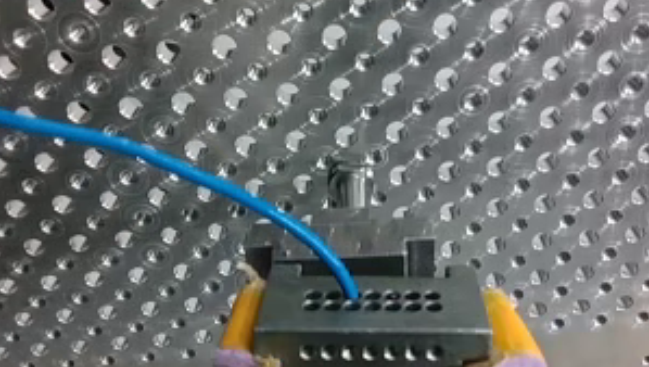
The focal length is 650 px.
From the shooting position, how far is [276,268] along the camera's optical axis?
130 millimetres

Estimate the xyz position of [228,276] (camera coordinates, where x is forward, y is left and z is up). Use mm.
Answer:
(295, 43, -42)

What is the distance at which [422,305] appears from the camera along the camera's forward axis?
11.7 cm

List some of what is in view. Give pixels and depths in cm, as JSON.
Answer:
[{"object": "connector", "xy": [370, 302], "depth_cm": 11.8}]

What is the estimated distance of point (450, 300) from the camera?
0.12 metres

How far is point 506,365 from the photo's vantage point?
0.358ft

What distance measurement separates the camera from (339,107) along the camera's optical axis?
251 mm

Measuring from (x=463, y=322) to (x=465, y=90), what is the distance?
0.15 meters

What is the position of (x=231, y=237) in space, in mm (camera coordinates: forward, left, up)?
(284, 40, -23)

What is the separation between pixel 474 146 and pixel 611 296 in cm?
10.5

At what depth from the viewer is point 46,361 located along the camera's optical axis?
32.6 cm

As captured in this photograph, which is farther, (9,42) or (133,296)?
(133,296)

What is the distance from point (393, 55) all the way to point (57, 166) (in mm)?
141

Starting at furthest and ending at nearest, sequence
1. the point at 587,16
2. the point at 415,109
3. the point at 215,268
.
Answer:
the point at 215,268
the point at 415,109
the point at 587,16

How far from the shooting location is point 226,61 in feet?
0.80

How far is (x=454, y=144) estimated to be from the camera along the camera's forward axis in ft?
0.84

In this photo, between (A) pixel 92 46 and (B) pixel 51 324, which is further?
(B) pixel 51 324

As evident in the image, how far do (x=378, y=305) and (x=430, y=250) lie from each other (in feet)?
0.10
